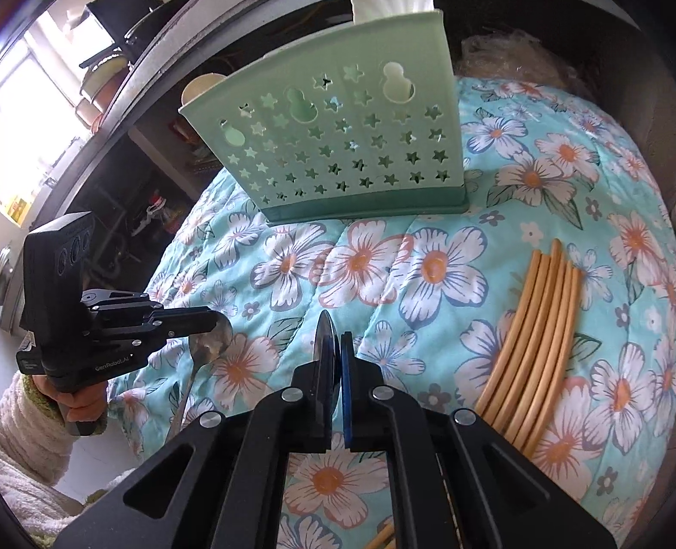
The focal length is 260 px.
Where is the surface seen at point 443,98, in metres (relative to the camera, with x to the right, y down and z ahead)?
(0.058, -0.097, 0.113)

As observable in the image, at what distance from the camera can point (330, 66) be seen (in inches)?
4.32

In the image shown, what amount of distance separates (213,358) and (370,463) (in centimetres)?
14.9

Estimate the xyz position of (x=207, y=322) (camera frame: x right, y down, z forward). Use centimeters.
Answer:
(-10.5, 3.9, 19.3)

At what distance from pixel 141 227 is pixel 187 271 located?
1132 millimetres

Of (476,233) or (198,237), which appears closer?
(476,233)

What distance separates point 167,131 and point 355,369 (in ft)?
3.656

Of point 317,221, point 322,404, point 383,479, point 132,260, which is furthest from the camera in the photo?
point 132,260

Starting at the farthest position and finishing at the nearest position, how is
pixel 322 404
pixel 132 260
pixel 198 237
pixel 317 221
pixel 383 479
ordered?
1. pixel 132 260
2. pixel 198 237
3. pixel 317 221
4. pixel 383 479
5. pixel 322 404

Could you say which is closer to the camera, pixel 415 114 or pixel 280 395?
pixel 280 395

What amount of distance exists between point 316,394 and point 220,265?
0.205 m

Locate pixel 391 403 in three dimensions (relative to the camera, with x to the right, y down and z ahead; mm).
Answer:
(17, 39, 73)

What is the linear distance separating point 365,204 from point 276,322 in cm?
11.3

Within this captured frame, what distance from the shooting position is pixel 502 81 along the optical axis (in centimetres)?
23.7

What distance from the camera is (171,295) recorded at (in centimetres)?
26.5

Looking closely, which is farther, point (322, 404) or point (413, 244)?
point (413, 244)

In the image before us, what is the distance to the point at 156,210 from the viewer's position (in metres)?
0.938

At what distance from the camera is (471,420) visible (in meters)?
0.061

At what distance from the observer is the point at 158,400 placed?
7.52 inches

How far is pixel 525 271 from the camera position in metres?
0.133

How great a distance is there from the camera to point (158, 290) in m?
0.284

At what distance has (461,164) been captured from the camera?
5.91 inches

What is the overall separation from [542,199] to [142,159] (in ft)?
5.395
